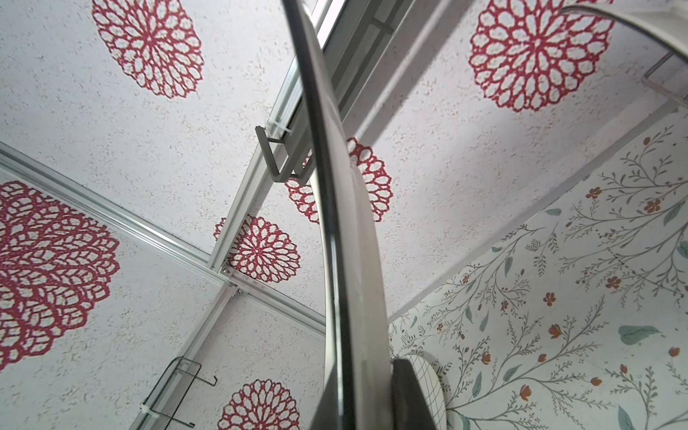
Estimate the real-world distance between the surface at (543, 82) and the surface at (147, 184).
A: 134.6 centimetres
B: 75.7 centimetres
B
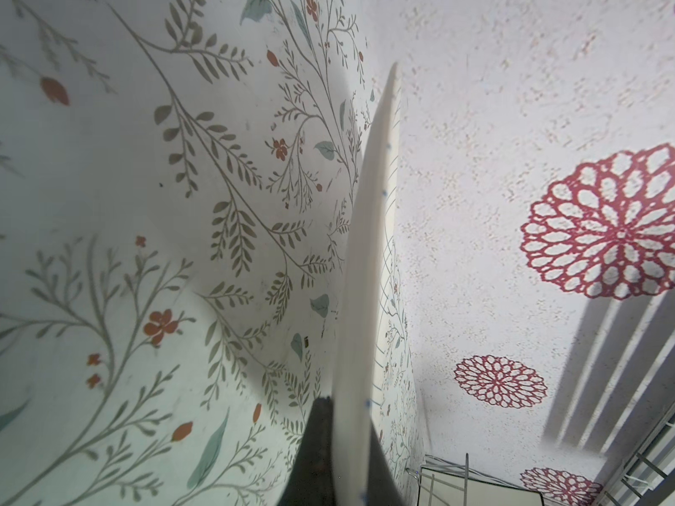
Estimate the real-world distance between the surface at (339, 165) and the surface at (181, 421).
A: 11.3 centimetres
B: 20.1 centimetres
C: 6.4 centimetres
B
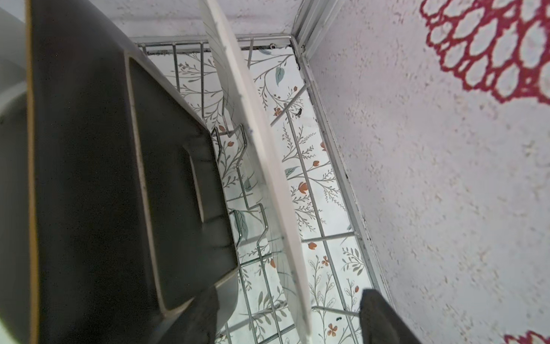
Estimate the real-world distance between the surface at (420, 183) and the surface at (281, 132).
A: 19.8 centimetres
B: 28.4 centimetres
A
